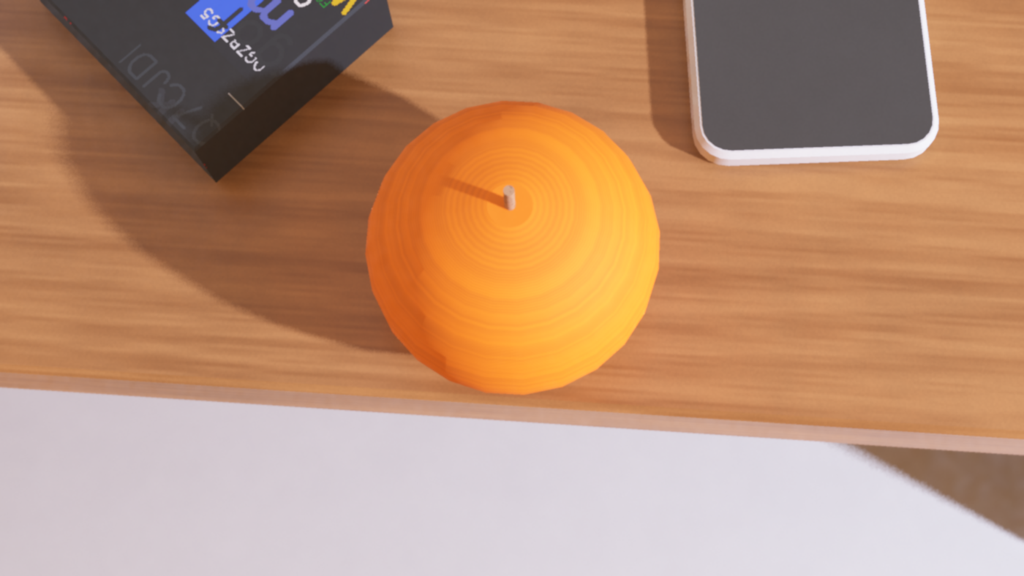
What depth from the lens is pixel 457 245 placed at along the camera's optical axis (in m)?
0.306

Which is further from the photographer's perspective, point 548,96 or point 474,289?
point 548,96

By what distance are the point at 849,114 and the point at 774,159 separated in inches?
0.96

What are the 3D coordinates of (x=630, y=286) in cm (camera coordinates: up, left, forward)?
(0.0, -2.8, 31.7)

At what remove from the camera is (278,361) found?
367 mm

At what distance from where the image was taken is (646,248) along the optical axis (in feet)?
1.051

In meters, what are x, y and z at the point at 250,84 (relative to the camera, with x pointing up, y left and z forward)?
(0.055, 0.070, 0.361)

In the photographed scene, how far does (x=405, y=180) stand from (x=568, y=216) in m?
0.041

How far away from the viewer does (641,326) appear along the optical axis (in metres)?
0.368

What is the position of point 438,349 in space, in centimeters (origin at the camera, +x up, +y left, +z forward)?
(-1.5, 1.7, 31.8)

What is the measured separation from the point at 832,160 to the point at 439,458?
724mm

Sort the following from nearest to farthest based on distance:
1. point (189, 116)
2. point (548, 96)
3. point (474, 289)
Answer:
point (474, 289)
point (189, 116)
point (548, 96)

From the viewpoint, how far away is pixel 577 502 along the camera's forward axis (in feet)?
3.452

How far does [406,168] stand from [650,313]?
0.087 meters

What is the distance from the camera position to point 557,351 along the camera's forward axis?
1.029 feet

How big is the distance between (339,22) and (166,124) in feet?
0.180

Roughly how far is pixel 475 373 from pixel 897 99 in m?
0.148

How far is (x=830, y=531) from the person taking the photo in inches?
41.03

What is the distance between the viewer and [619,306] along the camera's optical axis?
31.6 cm

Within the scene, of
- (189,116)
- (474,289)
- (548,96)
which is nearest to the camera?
(474,289)

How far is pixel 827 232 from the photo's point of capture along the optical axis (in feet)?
1.225
